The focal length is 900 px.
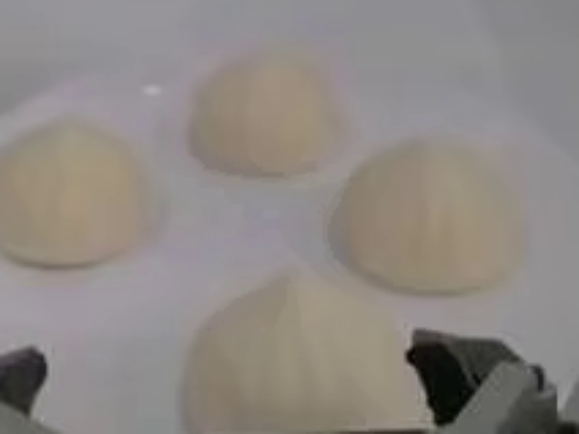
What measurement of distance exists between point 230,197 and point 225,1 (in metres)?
0.271

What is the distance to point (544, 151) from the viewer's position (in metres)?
0.468

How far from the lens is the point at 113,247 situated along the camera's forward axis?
0.413 metres

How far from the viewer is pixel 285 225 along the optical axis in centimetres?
43.6

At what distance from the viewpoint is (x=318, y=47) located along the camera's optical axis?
0.613 meters

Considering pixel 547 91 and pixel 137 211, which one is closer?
pixel 137 211

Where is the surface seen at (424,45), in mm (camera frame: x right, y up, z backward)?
(90, 118, -621)

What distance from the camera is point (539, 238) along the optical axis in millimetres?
418

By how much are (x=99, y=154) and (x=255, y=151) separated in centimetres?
8.9

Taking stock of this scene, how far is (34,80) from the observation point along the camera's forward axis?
1.848 feet

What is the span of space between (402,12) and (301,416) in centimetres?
43.5

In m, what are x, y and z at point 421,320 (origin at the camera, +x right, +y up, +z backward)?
(0.053, -0.042, -0.383)

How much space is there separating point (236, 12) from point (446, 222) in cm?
32.3

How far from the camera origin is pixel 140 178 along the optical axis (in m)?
0.444

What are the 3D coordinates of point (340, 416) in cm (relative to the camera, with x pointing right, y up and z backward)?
(1.5, -6.3, -29.6)

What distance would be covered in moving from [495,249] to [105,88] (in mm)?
251

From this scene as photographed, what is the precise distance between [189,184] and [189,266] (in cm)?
6.9

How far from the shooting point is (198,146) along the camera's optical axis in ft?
1.601

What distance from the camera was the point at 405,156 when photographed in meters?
0.414
